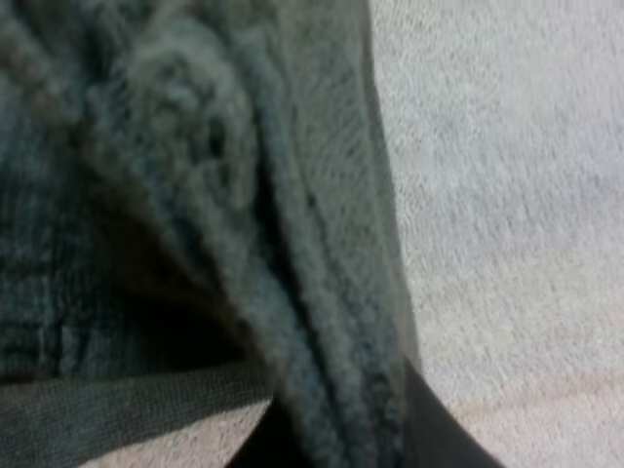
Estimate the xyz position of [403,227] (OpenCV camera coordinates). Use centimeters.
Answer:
(3.6, -0.8, 27.1)

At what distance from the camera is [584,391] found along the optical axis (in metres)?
0.319

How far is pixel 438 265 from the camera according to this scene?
0.919ft

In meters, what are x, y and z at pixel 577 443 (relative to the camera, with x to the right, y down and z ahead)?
(0.136, 0.107, 0.323)

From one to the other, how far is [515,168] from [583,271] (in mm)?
69

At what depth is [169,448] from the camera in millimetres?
262

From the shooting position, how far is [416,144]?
0.267 m

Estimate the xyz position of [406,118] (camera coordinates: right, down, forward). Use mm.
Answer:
(36, -56, 264)

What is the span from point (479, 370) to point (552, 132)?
122mm

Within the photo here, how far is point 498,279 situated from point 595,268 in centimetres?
5.8

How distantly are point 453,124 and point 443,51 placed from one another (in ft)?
0.106

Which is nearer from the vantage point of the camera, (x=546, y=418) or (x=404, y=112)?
(x=404, y=112)

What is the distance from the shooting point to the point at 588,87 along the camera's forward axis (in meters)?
0.291

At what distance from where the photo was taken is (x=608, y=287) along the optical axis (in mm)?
314

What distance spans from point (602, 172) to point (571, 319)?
7.7cm

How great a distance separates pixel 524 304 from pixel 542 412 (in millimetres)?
61

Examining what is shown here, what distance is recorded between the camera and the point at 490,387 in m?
0.300

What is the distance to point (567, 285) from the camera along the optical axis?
0.305m

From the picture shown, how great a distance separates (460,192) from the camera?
10.94 inches
